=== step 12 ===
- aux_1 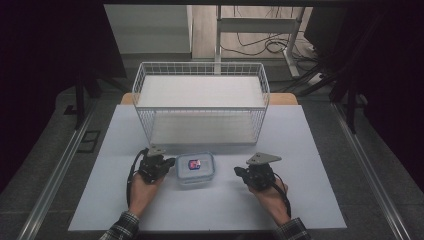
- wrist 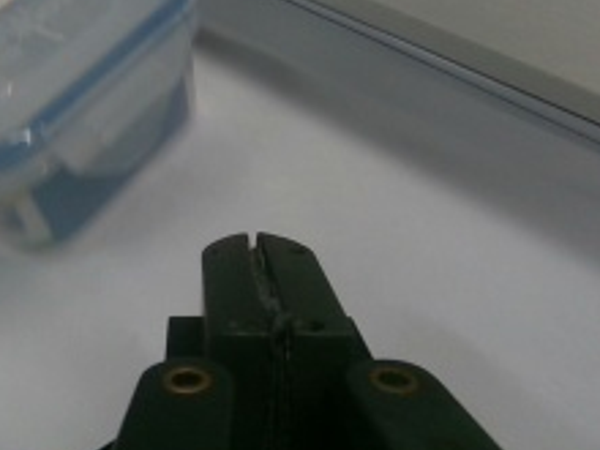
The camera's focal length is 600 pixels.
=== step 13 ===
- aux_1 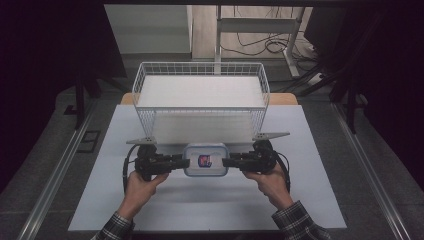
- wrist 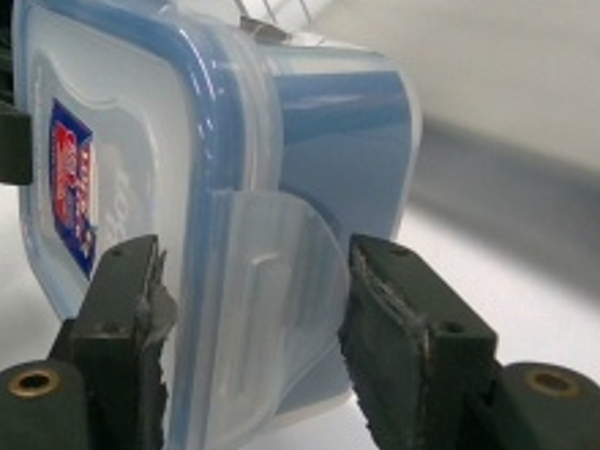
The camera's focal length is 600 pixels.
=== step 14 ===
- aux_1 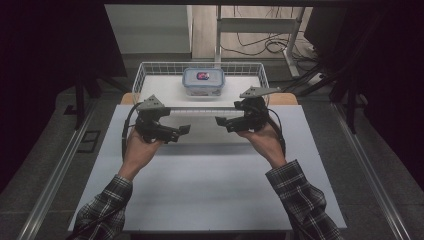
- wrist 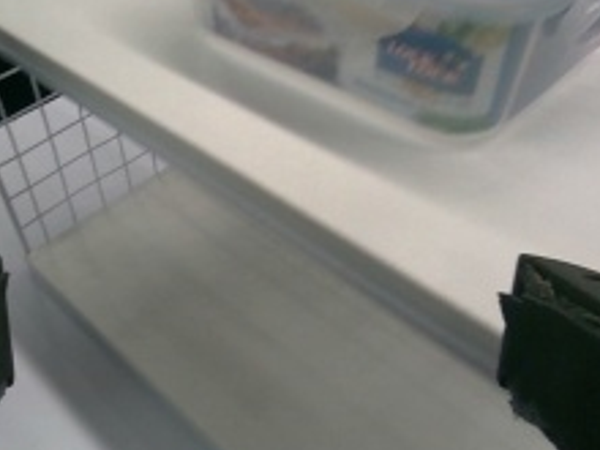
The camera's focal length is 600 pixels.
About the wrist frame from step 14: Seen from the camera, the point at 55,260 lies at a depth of 382 mm.
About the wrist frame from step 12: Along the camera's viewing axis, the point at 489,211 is 186 mm out.
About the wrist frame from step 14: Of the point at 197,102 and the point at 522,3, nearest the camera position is the point at 522,3.
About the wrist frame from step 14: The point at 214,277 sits 379 mm from the camera.
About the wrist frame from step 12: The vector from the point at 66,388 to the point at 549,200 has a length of 149 mm.
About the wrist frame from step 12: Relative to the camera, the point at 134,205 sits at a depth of 181 mm.
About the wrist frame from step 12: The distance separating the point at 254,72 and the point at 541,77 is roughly 93 mm.
